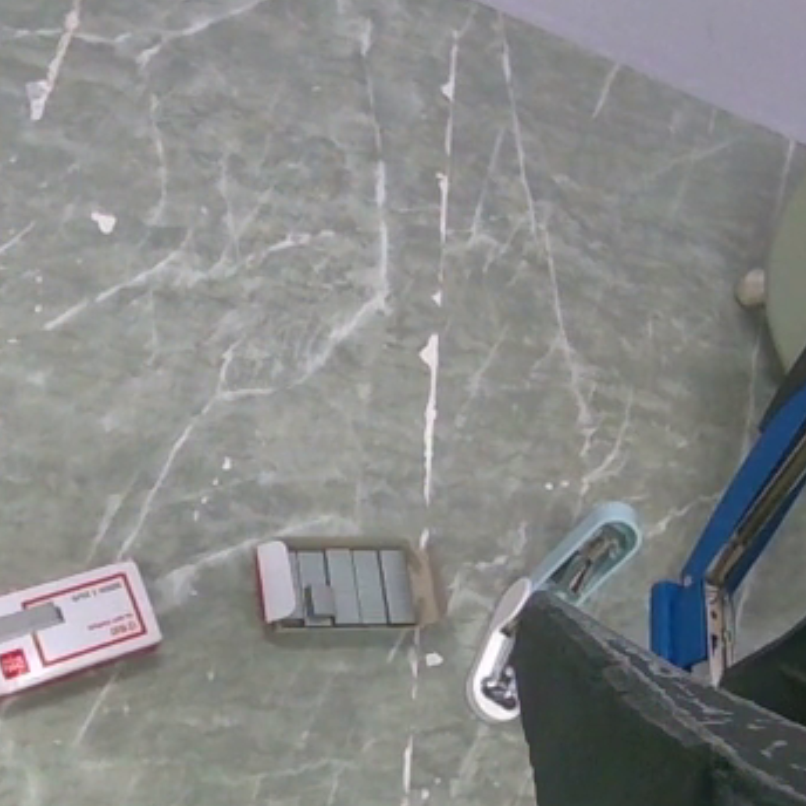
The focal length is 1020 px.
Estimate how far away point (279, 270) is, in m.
0.516
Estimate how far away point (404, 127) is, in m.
0.590
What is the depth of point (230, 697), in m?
0.420
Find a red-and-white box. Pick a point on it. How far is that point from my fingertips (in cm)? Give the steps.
Where the fingertips would meet: pixel (239, 610), depth ≈ 14.9 cm
Red-and-white box: pixel (73, 624), depth ≈ 39.3 cm
Ahead = object depth − fingertip depth = 39.3 − 14.9 = 24.4 cm
Right of the fingertips ≈ -7.4 cm
Down from the fingertips ≈ 3.4 cm
Distance = √(ahead² + right² + down²) = √(24.4² + (-7.4)² + 3.4²) = 25.7 cm
